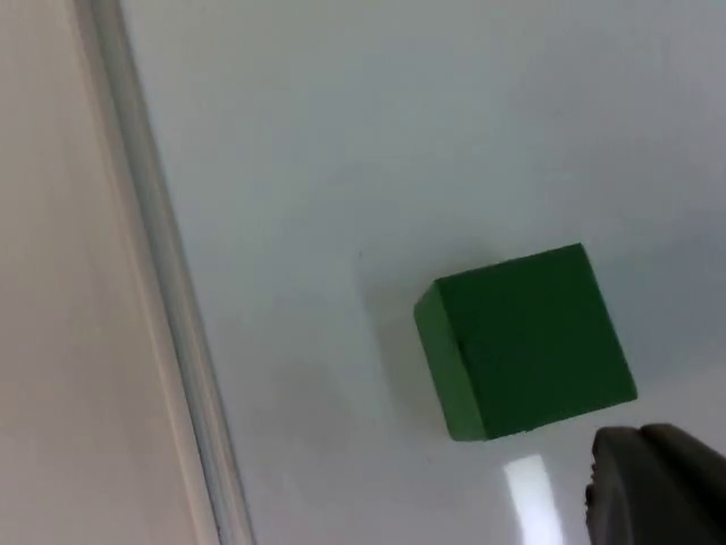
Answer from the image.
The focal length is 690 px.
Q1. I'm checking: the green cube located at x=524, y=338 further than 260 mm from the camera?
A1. no

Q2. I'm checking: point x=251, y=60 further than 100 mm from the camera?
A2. yes

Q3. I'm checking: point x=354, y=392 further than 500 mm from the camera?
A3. no

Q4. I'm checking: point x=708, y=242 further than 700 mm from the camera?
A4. no

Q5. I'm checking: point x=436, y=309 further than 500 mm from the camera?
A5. no

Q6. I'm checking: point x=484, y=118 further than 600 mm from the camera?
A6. no

